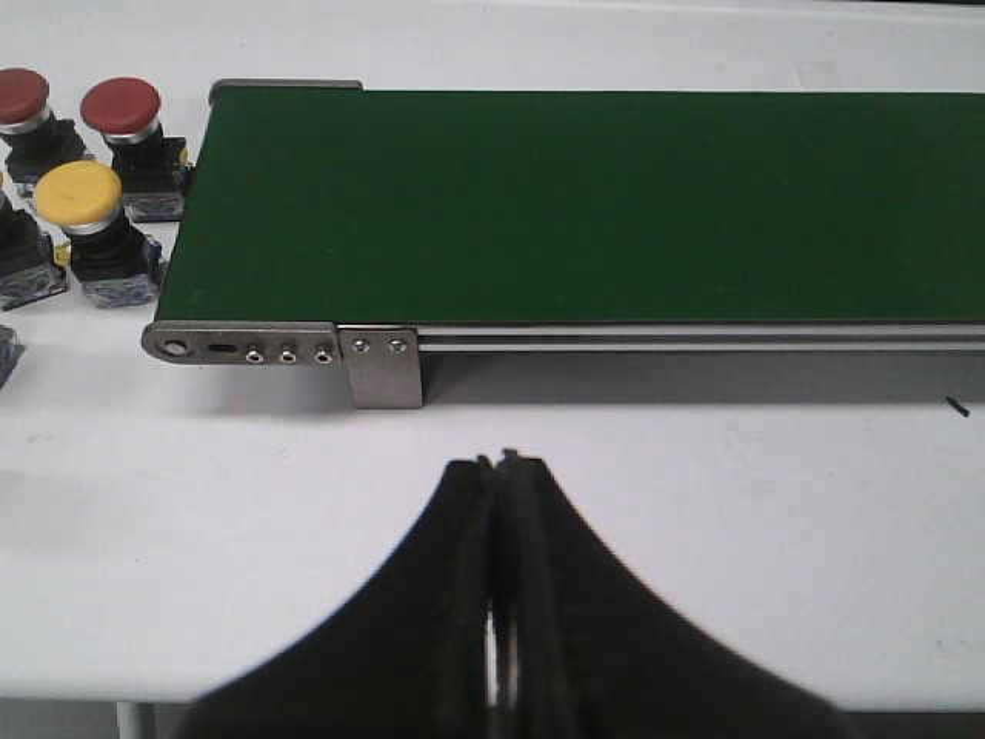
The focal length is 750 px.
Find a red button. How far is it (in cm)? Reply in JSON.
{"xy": [120, 107], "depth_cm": 37.8}
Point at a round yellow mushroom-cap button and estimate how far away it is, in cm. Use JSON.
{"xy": [77, 193], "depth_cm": 34.6}
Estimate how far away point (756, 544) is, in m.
0.342
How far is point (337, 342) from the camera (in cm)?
32.2
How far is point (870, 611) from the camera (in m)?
0.327
